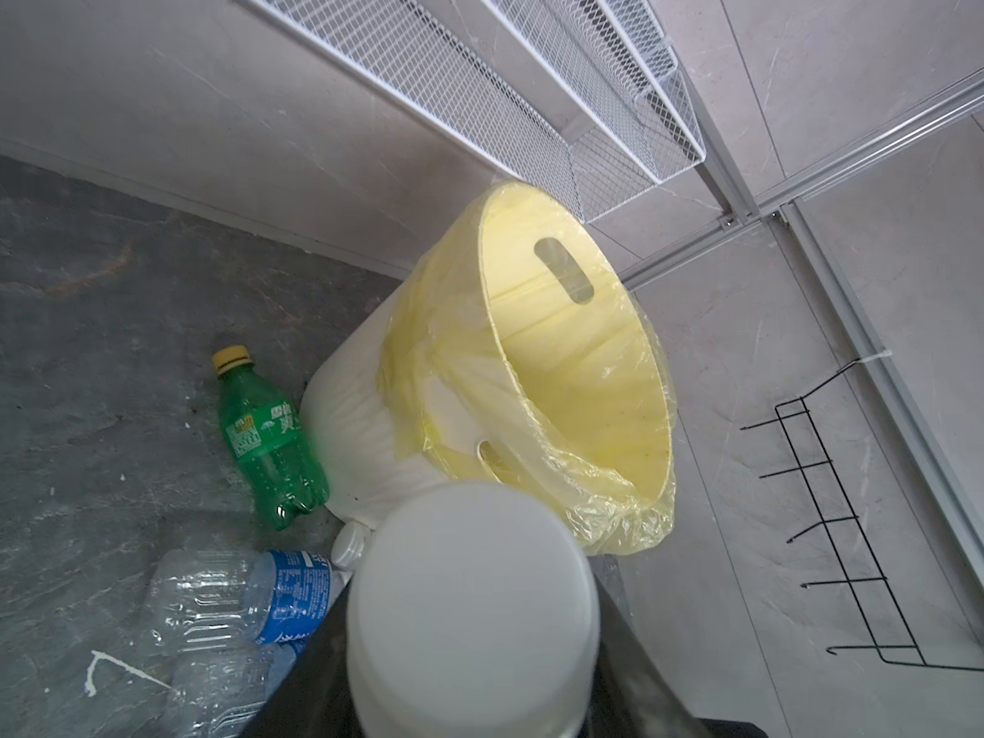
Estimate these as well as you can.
[INFO] the small green bottle near (278,465) measured length (m): 0.159
[INFO] distance camera to the small green bottle near (278,465) (m): 0.363
[INFO] more distant: the blue label near (299,608) or the yellow cap near (229,357): yellow cap
